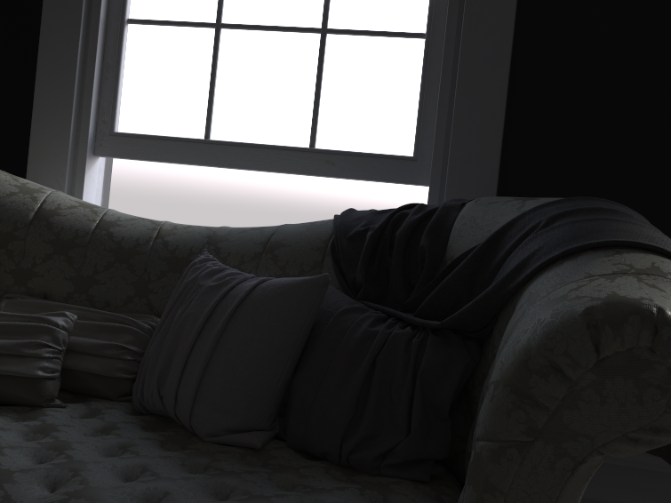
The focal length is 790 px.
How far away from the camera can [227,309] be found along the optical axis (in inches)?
79.3

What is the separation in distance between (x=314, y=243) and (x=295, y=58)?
967 millimetres

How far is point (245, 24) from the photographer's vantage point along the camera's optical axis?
3.05 m

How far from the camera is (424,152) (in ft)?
9.46

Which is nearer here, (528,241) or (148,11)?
(528,241)

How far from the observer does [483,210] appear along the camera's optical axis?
2.10 metres

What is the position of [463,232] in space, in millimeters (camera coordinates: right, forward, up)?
(337, 2074, 50)

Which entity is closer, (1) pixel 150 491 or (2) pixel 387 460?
(1) pixel 150 491

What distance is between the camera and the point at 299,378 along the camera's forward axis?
1.97 metres

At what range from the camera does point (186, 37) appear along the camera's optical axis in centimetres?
311

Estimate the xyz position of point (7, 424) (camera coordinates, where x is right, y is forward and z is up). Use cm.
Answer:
(-78, 189, -41)

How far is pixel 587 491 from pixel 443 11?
1799 mm

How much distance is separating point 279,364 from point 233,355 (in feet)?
0.38

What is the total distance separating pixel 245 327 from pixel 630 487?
1627 millimetres

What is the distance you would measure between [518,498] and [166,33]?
2458 mm

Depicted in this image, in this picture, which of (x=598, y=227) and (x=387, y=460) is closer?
(x=598, y=227)

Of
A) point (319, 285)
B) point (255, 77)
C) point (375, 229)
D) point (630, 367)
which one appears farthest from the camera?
point (255, 77)

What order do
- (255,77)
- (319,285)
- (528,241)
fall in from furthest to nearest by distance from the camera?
(255,77) → (319,285) → (528,241)

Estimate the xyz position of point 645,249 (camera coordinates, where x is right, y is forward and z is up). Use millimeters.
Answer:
(600, 1521, 4)

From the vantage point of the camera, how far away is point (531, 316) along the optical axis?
1.36 meters

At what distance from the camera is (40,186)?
2730mm

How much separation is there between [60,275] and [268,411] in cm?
92

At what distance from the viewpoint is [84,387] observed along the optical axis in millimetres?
2218
